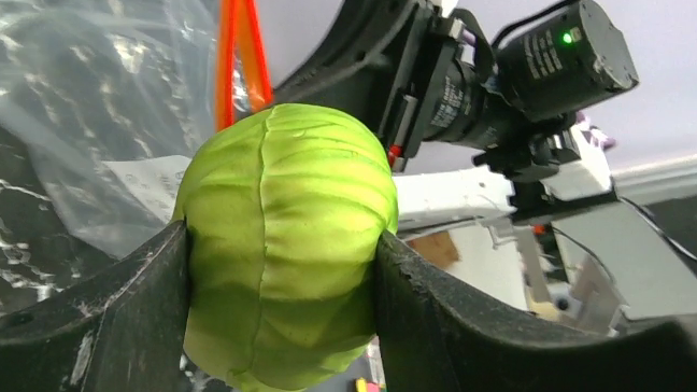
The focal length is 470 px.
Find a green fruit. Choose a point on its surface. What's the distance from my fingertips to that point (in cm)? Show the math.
Where the fingertips would meet: pixel (280, 231), depth: about 14.9 cm
Green fruit: pixel (286, 206), depth: about 12.1 cm
Forward = object depth - fingertip depth = 12.1 - 14.9 = -2.8 cm
Right of the fingertips: about 0.2 cm
Down from the fingertips: about -1.0 cm
Distance = sqrt(forward^2 + right^2 + down^2) = sqrt((-2.8)^2 + 0.2^2 + (-1.0)^2) = 3.0 cm
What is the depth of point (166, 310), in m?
0.11
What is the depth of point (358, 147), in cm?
13.5
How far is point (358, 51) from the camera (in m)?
0.25
